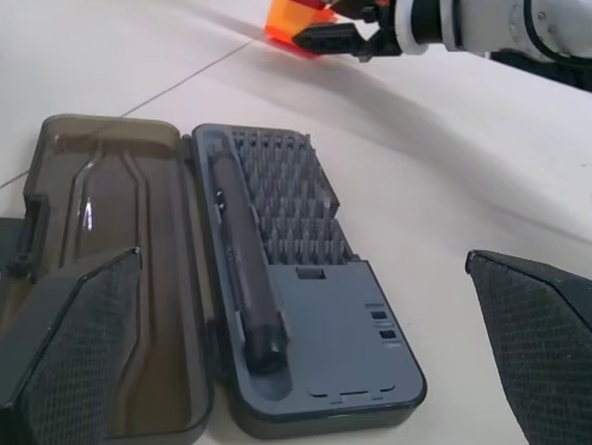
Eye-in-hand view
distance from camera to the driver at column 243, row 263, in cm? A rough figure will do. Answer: 21 cm
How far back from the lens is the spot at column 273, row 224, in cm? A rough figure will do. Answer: 25 cm
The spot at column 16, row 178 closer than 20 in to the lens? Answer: yes
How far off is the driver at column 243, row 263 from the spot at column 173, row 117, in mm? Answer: 174 mm
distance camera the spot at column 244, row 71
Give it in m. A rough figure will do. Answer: 0.44 m
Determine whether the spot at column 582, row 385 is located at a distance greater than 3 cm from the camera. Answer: yes
